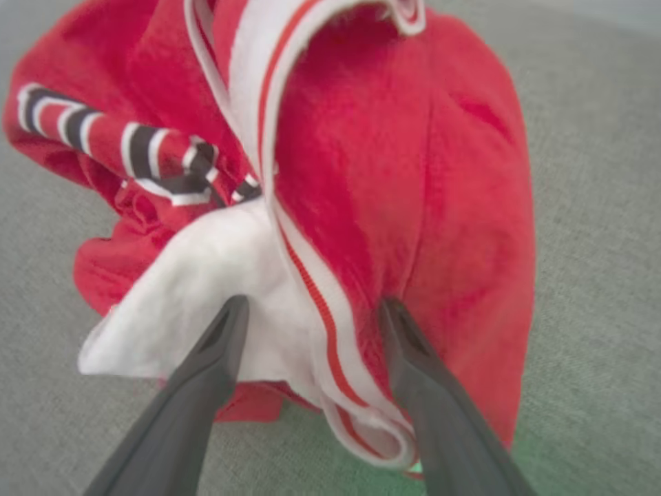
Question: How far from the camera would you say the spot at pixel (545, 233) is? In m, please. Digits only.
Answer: 0.141

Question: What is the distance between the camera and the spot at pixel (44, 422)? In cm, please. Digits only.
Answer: 12.6

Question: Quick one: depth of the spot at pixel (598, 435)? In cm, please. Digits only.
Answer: 11.0

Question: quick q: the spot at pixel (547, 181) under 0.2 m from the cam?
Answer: Yes

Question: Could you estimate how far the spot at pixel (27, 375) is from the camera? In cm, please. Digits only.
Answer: 13.5

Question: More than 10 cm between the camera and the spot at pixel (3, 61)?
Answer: Yes

